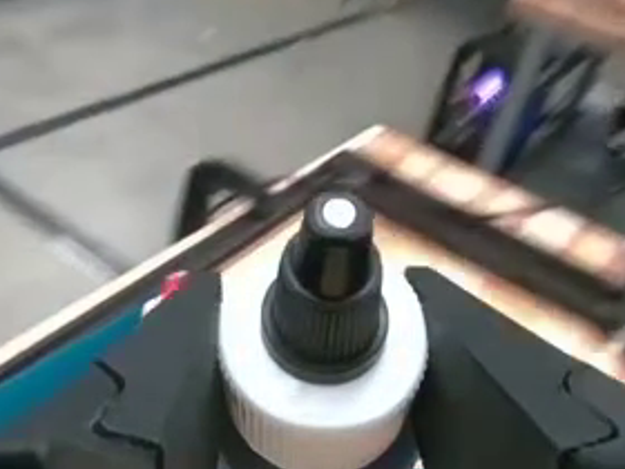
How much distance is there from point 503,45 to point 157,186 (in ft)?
4.734

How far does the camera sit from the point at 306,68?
132.04 inches

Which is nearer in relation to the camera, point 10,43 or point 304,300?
point 304,300

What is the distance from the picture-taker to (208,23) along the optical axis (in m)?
3.518

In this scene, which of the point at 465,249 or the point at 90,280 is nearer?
the point at 465,249

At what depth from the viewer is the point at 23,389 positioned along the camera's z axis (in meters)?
0.398

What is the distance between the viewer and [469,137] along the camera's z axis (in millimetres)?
2558

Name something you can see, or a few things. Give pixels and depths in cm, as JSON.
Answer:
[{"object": "black cap", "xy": [327, 257], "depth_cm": 7.7}]

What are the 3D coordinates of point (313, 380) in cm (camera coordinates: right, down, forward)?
(0.0, 1.7, 8.6)

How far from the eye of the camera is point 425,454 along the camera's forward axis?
0.095 meters

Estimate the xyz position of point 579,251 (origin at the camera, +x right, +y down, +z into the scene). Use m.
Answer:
(0.279, 0.016, 0.787)

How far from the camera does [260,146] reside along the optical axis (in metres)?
2.620

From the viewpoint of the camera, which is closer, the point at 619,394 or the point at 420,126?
the point at 619,394

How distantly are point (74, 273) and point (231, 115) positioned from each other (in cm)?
114.1

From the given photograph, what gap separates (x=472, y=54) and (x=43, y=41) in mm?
1740

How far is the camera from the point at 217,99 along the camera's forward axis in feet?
9.365

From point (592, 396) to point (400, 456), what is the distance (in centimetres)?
3.6

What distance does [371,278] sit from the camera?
0.081m
